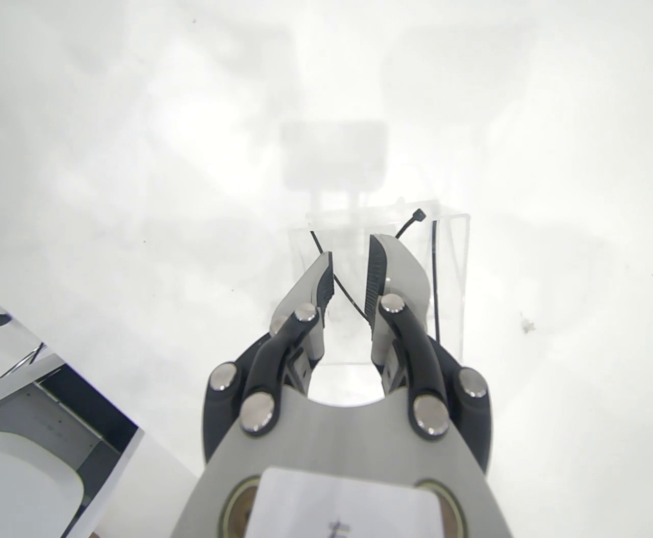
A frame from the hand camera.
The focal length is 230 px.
The picture puts the spot at pixel (577, 36) at a depth of 114 millimeters.
From where the picture was taken, the spot at pixel (384, 332) is about 81 millimeters away.
Straight-line distance, the spot at pixel (159, 64) to the spot at pixel (384, 332): 200 millimeters.
Taking depth into account, the spot at pixel (522, 369) and the spot at pixel (577, 36) are 215 millimeters apart.
A straight line from the spot at pixel (210, 421) to the spot at pixel (597, 97) would be 223 millimeters long.
Measured from the camera, the farther of the spot at pixel (522, 369) and the spot at pixel (272, 34) is the spot at pixel (522, 369).
Relative to the camera, the spot at pixel (159, 64) sits at a depth of 139 millimeters.
The spot at pixel (210, 421) is at a depth of 62 millimeters.
